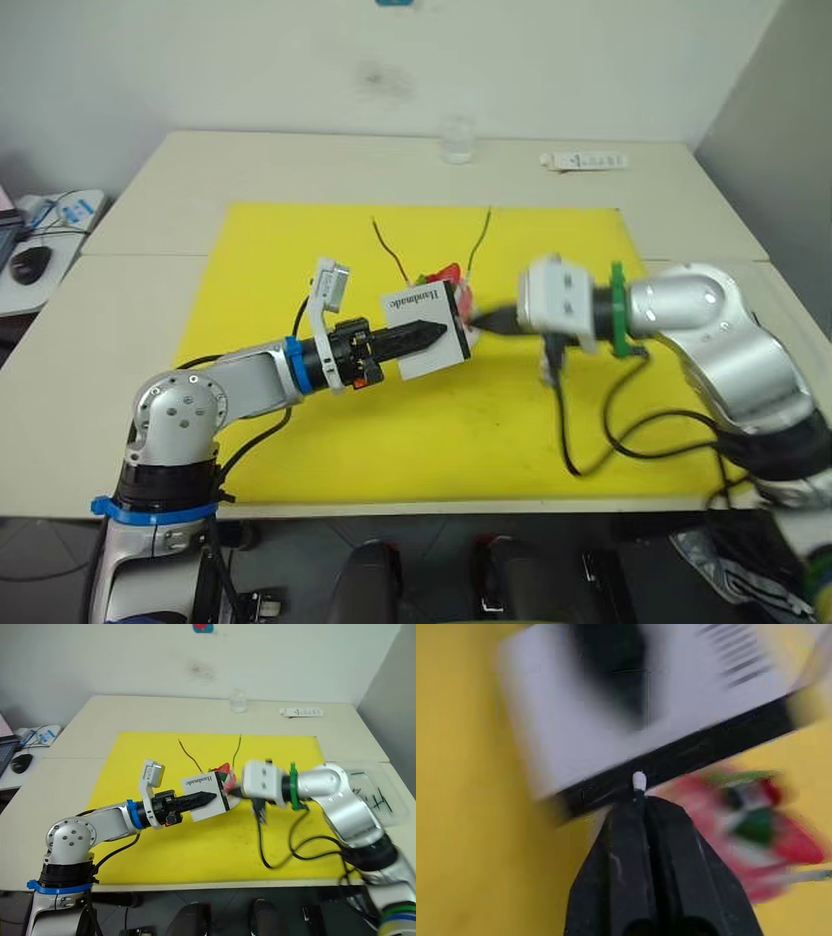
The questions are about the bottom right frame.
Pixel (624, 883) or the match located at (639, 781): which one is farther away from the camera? the match located at (639, 781)
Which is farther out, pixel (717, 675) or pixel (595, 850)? pixel (717, 675)
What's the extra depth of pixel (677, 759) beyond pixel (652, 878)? 1.9 inches
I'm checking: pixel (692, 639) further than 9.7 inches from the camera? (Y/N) N
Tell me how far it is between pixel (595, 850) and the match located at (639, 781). 1.3 inches
